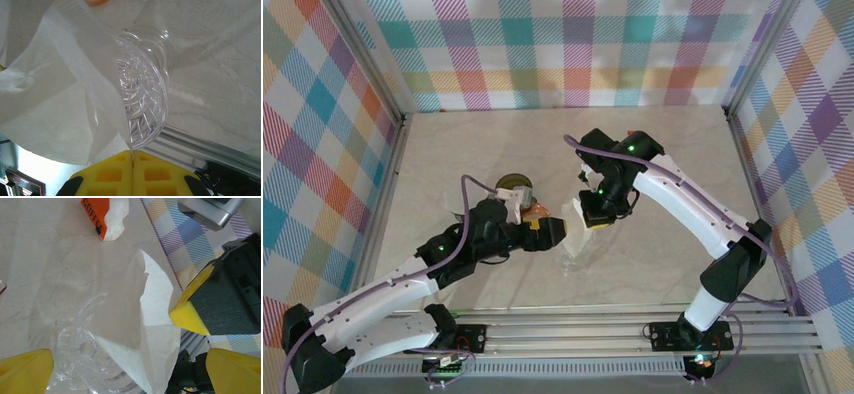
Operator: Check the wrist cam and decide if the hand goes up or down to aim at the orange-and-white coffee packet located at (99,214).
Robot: up
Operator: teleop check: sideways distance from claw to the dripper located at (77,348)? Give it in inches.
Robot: left by 3.8
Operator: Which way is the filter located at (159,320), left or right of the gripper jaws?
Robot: right
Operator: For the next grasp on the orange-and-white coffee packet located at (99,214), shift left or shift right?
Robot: left
